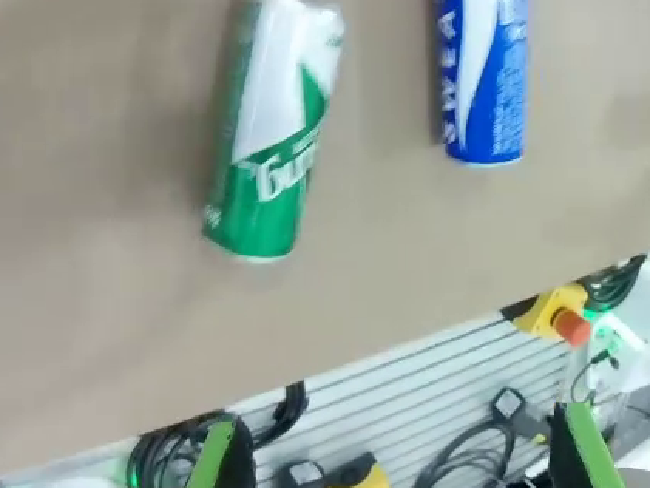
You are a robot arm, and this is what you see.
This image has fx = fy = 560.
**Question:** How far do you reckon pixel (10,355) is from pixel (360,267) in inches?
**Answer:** 9.3

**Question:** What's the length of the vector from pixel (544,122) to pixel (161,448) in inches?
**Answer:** 18.1

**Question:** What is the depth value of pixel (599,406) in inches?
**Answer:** 36.1

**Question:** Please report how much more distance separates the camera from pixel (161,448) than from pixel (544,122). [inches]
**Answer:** 5.1

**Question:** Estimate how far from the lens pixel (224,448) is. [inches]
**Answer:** 4.8

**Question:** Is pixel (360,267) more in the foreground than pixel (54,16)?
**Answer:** Nope

